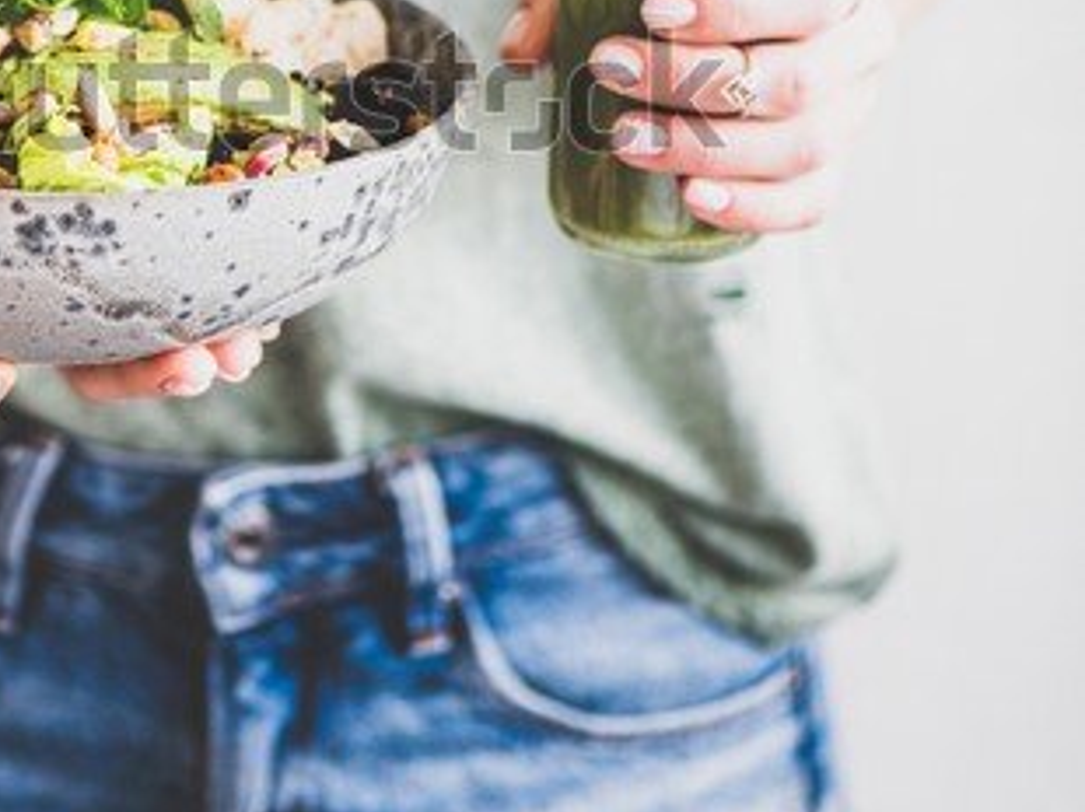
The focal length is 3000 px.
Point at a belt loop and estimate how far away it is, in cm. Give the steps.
Position in the image: (425, 551)
Edges: (411, 449), (435, 656)
Span in pixels = sqrt((435 - 411)**2 + (656 - 449)**2) = 208 px
Real span ~ 6.3 cm
Depth = focal length * real span / span in pixels = 3000 * 6.3 / 208 = 90.9 cm
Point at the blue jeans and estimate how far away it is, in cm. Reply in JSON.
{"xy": [218, 687], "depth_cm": 90.5}
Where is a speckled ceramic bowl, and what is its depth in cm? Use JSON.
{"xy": [54, 236], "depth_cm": 71.8}
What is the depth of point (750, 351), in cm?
93.1
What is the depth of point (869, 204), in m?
1.202
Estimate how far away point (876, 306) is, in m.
1.222
